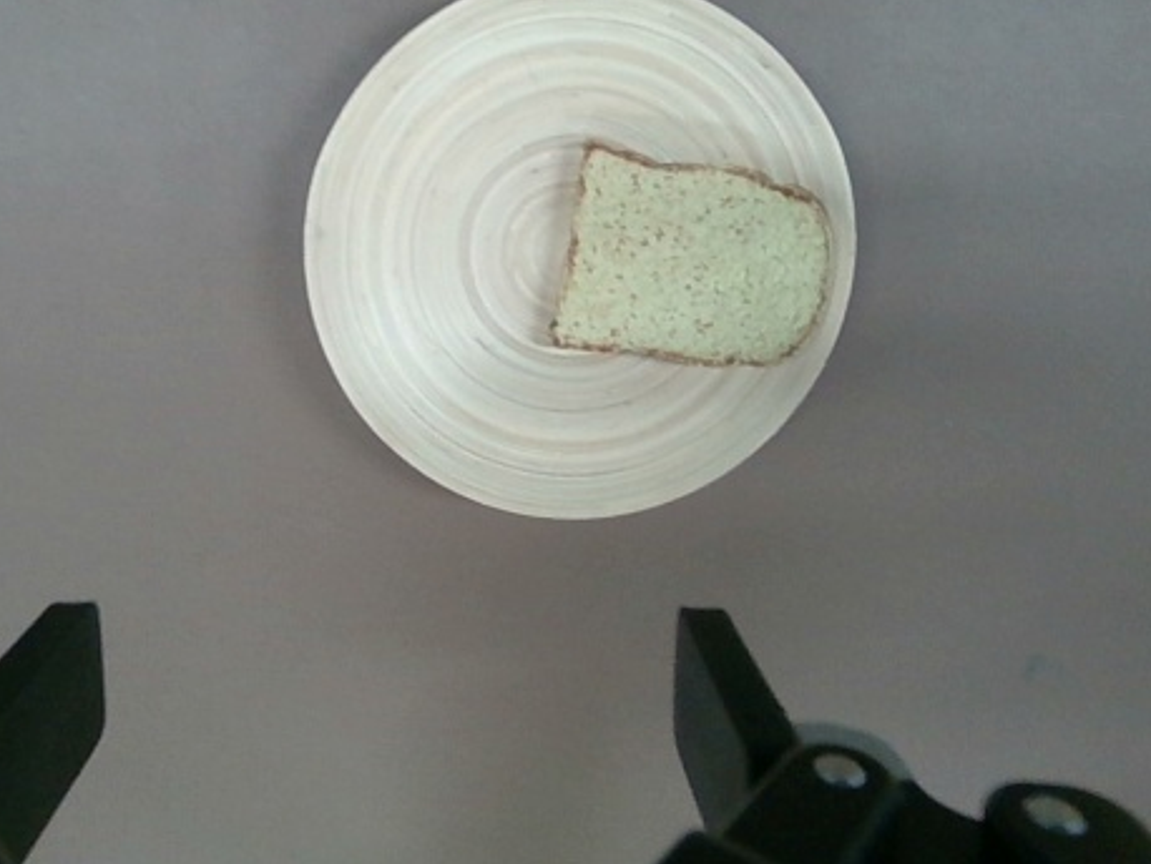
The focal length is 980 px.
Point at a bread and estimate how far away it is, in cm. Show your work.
Position in the image: (697, 262)
Endpoints: (571, 244), (826, 288)
Apparent size = √((826 - 571)² + (288 - 244)²) = 259 px
True size ≈ 14.0 cm
Depth = focal length · true size / apparent size = 980 · 14.0 / 259 = 53.0 cm
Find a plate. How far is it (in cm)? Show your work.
Position in the image: (451, 159)
Endpoints: (385, 440), (774, 51)
Apparent size = √((774 - 385)² + (440 - 51)²) = 550 px
True size ≈ 30.2 cm
Depth = focal length · true size / apparent size = 980 · 30.2 / 550 = 53.8 cm
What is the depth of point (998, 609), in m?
0.616
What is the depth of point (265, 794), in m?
0.628
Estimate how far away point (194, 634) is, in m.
0.608
